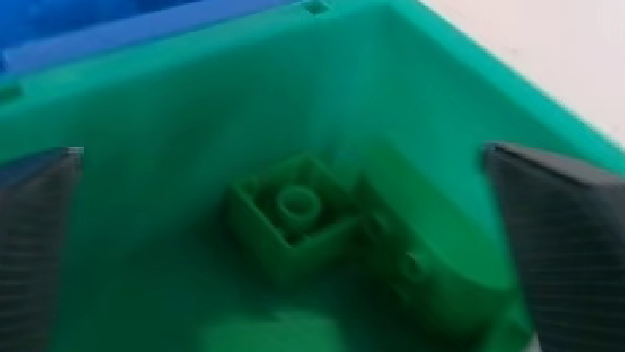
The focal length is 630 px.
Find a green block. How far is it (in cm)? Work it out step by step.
Pixel: (291, 215)
Endpoints: (243, 245), (344, 188)
Size in the image = √((344 − 243)² + (245 − 188)²) = 116 px
Physical size ≈ 3.7 cm
Distance from the camera = focal length × physical size ÷ size in the image = 630 × 3.7 ÷ 116 = 20.1 cm
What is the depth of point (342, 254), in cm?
20.3
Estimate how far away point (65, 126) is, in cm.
14.6
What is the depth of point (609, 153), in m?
0.16
